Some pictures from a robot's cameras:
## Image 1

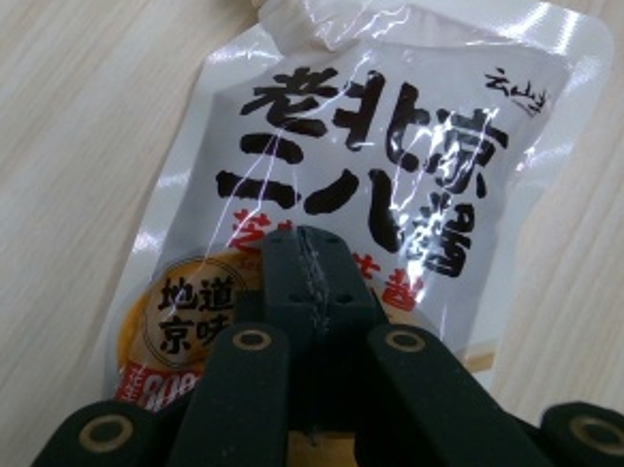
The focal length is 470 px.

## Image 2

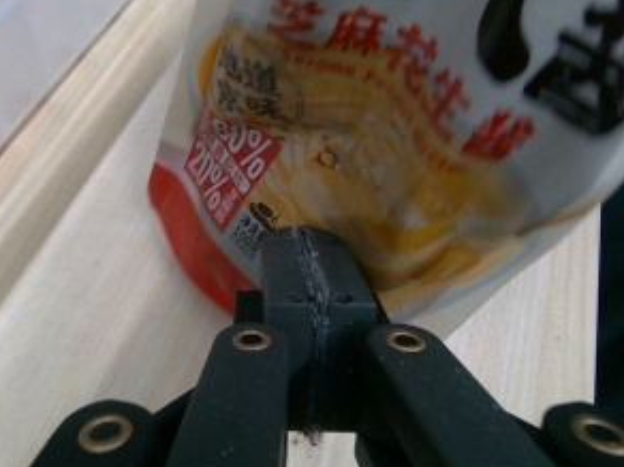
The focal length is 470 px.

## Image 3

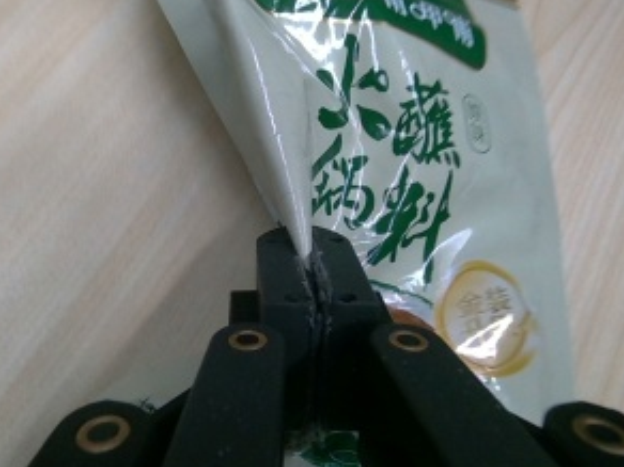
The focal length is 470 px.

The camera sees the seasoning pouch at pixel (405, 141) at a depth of 111 millimetres.
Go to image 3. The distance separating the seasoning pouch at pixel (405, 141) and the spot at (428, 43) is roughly 29 millimetres.
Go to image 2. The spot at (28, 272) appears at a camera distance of 135 millimetres.
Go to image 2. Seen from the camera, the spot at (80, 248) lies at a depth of 142 millimetres.
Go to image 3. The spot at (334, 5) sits 109 millimetres from the camera.
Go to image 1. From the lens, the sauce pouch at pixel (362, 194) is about 94 millimetres away.
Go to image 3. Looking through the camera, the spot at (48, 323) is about 107 millimetres away.
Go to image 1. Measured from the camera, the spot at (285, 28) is 97 millimetres away.
